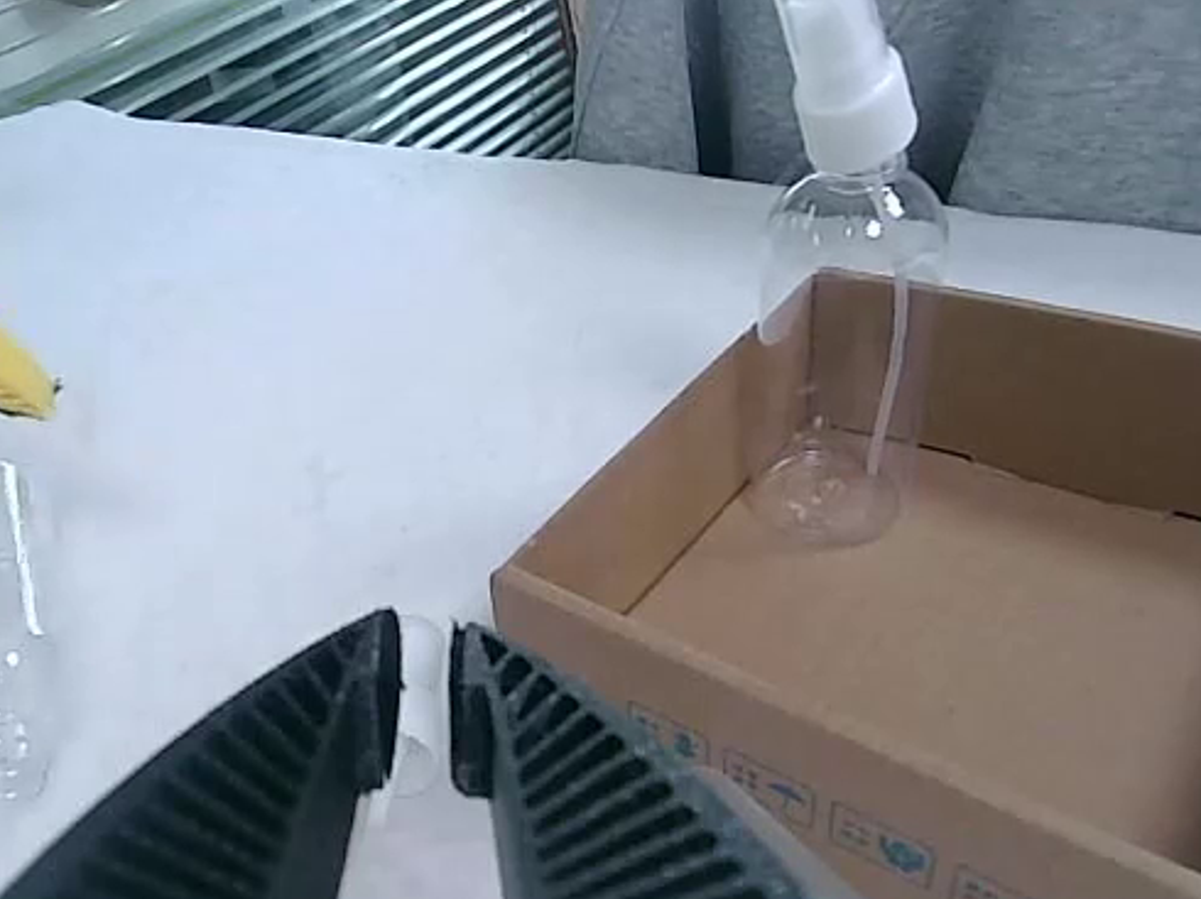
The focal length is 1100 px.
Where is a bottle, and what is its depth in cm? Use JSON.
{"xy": [832, 417], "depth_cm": 30.2}
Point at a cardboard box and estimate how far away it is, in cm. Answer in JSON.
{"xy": [979, 701], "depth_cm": 26.1}
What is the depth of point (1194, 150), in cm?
39.9
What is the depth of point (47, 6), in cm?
73.1
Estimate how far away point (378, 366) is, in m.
0.409
